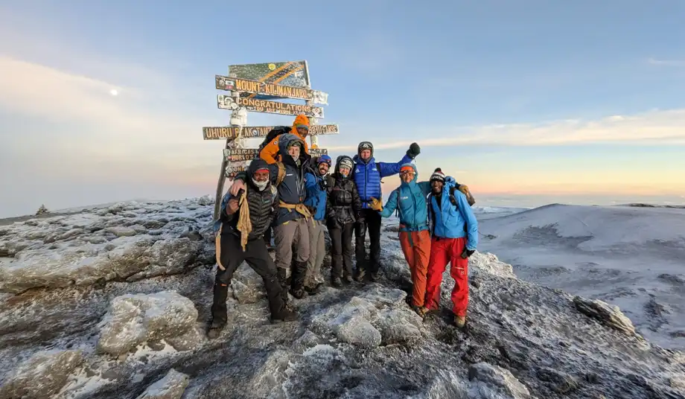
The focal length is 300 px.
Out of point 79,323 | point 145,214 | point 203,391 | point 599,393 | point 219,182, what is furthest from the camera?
point 145,214

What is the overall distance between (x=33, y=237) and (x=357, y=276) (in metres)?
8.36

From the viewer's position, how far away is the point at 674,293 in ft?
30.6

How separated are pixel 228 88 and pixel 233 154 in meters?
1.87

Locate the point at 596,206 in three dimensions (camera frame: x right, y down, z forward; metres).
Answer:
(17.27, 0.48, 20.67)

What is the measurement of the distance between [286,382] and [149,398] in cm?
151

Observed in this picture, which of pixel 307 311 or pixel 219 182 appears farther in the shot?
pixel 219 182

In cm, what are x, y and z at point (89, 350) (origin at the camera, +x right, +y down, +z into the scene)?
(-353, 212, 424)

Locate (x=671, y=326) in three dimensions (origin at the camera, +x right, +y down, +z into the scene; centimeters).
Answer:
(842, 324, 776)

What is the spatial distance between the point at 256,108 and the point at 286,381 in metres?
7.24

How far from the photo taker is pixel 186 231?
26.8 ft

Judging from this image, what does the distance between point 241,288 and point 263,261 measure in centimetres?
125

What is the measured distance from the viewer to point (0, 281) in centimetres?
541

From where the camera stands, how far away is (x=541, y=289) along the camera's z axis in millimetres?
8172

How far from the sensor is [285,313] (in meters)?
5.34

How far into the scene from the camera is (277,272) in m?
5.38

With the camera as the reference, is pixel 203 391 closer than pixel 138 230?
Yes

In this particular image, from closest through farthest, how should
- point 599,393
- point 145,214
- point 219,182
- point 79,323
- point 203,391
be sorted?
point 203,391, point 599,393, point 79,323, point 219,182, point 145,214

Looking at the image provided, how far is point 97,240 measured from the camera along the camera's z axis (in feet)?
24.4

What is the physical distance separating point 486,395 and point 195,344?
4.11m

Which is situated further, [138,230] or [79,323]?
[138,230]

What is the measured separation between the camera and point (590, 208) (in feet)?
66.6

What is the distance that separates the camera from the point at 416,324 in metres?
5.44
